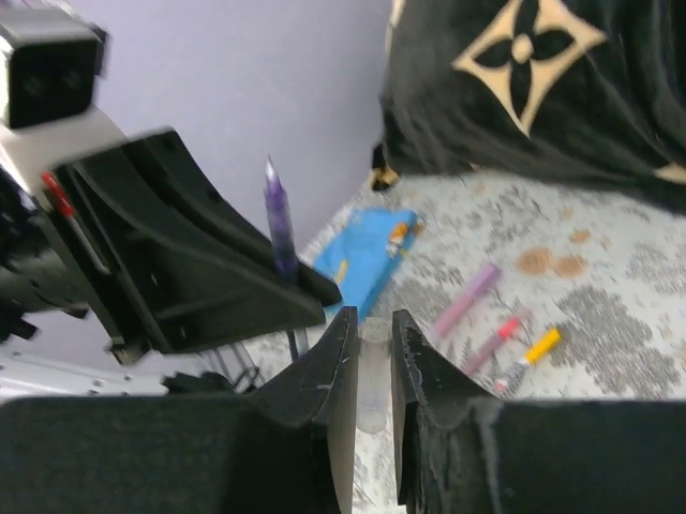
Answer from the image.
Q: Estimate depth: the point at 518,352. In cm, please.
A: Looks like 44.4 centimeters.
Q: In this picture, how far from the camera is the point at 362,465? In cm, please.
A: It's 47.9 centimeters away.
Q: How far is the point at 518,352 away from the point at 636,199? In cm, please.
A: approx 20.3 centimeters
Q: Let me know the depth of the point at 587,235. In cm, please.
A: Approximately 47.3 centimeters.
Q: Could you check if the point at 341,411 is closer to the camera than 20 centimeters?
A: yes
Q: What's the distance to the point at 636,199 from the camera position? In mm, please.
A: 457 millimeters.
